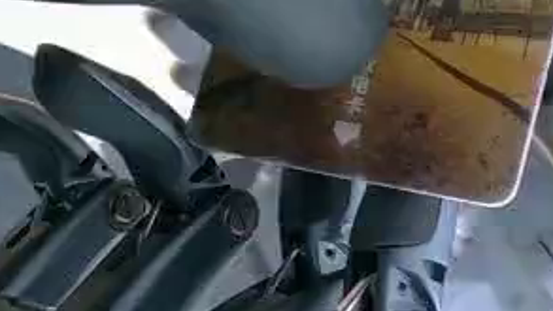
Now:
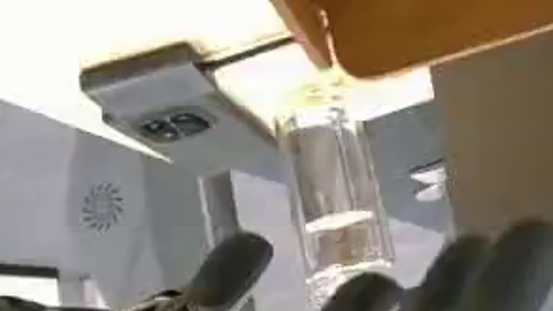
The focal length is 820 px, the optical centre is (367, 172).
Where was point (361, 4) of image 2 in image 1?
out of view
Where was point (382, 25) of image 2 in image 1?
out of view
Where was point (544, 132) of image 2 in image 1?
out of view
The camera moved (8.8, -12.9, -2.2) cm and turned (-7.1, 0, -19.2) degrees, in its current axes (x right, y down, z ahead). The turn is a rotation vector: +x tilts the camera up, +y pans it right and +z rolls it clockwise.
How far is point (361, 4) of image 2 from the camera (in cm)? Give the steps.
Same point in image 1: out of view, so can't triangulate
Depth by eye ≈ 21.9 cm
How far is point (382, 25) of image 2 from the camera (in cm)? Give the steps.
Same point in image 1: out of view, so can't triangulate
Depth by eye ≈ 21.6 cm
